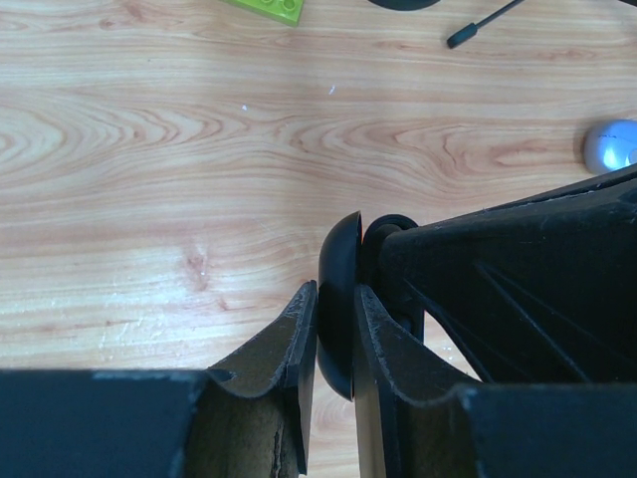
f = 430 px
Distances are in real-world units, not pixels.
Point column 285, row 276 from point column 140, row 258, distance?
9.9cm
How do point column 285, row 276 and point column 361, row 254 compare, which is closer to the camera?
point column 361, row 254
Let me know the depth of point column 34, row 218.
28.9cm
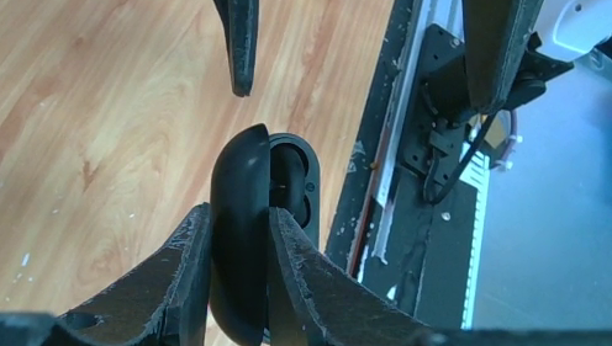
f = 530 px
Point column 479, row 3 from point column 533, row 275, distance?
47.2cm
How do point column 541, row 59 and point column 543, row 138 compare, which is closer to the camera?
point column 541, row 59
Let me know the depth of point column 354, row 105.
54.0cm
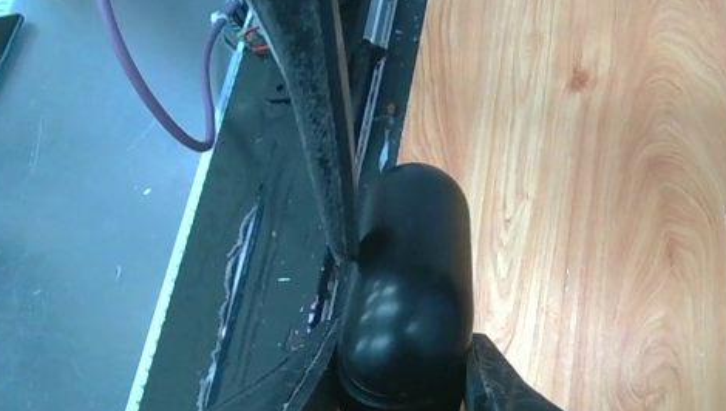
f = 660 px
Point column 447, row 84 from point column 629, row 101, distance?
12.3cm
How do point column 538, row 170 and point column 48, row 39 compare, which is closer to the camera?
point column 538, row 170
Let me know the depth of point column 556, row 363.
33.3cm
